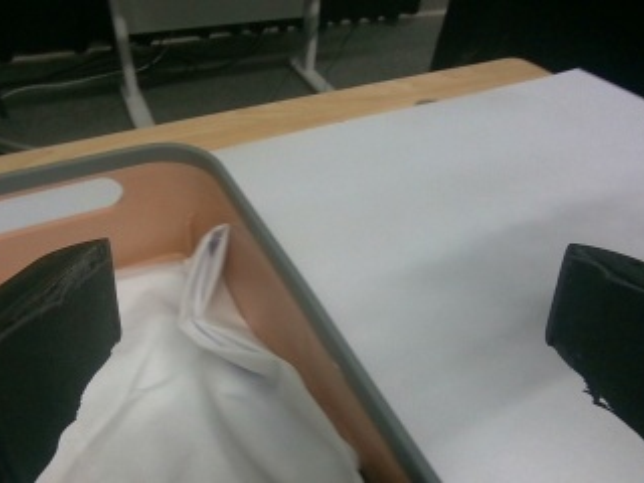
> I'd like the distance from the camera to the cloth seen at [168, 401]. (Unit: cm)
22.2 cm
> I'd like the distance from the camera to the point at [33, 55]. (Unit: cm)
176.0 cm
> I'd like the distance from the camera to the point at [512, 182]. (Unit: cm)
42.2 cm
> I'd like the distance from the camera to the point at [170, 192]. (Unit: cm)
27.2 cm
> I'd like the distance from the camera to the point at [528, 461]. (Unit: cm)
23.9 cm
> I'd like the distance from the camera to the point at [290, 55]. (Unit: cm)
203.9 cm
